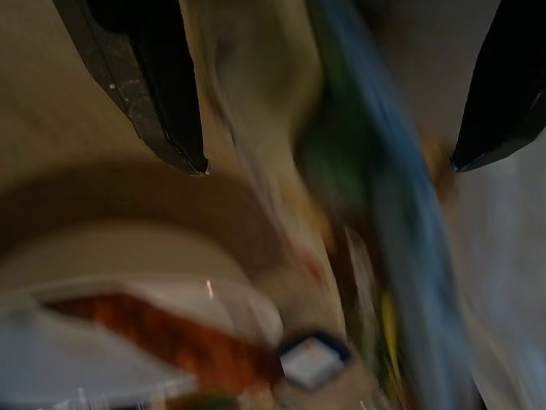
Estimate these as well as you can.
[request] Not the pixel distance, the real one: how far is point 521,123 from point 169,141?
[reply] 0.07 m
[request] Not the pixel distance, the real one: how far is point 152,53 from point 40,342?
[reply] 0.25 m
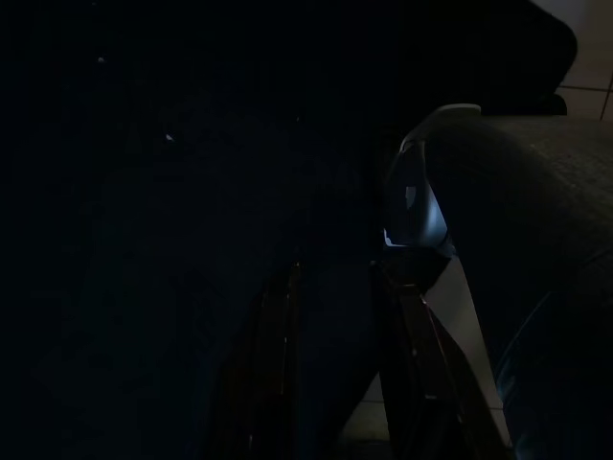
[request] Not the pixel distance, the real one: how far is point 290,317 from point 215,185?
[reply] 0.53 m
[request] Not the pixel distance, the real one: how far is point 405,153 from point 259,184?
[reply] 0.33 m
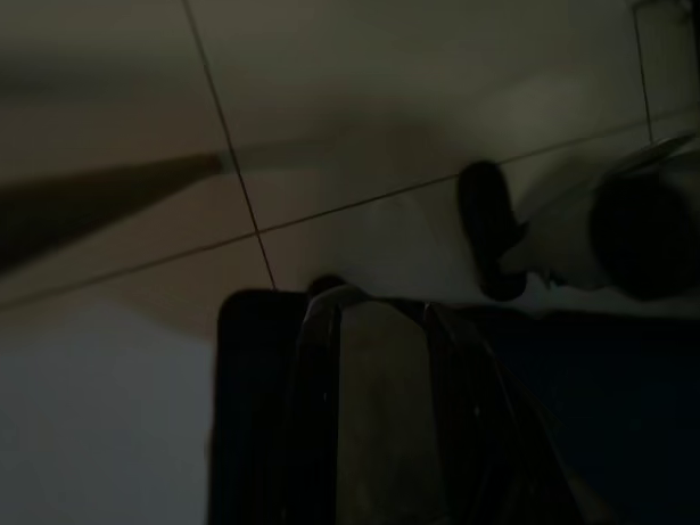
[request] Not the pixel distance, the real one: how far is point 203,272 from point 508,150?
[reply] 0.43 m
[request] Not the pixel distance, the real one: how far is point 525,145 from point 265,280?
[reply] 0.39 m
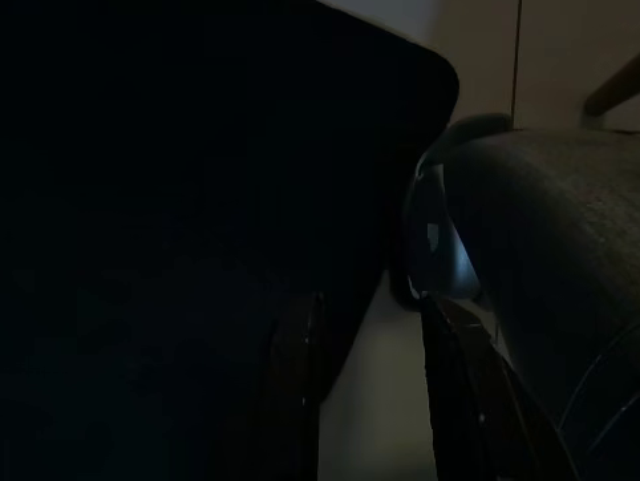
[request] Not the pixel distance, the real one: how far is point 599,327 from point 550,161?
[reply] 0.07 m
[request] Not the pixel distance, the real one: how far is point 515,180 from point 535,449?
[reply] 0.13 m
